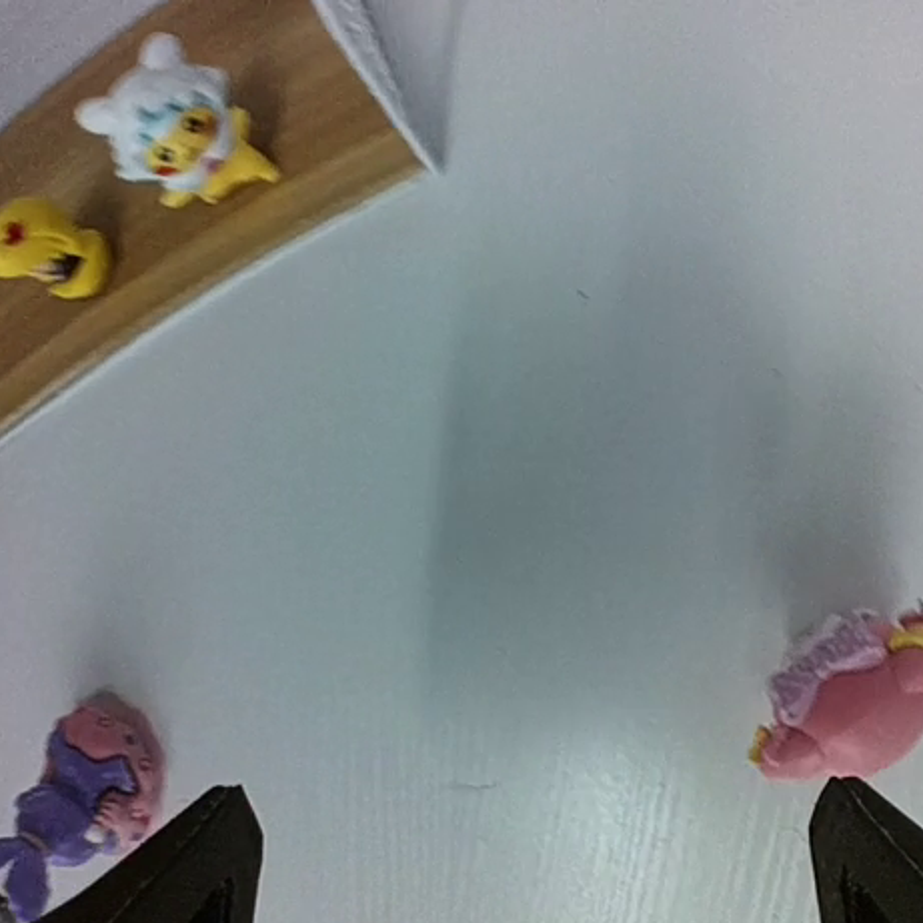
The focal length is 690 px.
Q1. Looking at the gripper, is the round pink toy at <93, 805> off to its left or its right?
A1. Left.

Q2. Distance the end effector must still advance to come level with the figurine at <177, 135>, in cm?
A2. 15.2 centimetres.

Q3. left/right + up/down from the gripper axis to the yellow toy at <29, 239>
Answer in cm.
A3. Left 18.5 centimetres and up 8.2 centimetres.

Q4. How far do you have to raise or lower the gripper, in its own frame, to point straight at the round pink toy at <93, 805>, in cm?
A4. Down 11.1 centimetres.

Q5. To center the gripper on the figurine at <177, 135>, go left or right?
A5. Left.

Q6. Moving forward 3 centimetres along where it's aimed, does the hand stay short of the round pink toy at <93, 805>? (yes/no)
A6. Yes.

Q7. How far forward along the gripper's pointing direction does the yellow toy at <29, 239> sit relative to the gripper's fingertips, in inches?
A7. 6.1 inches.

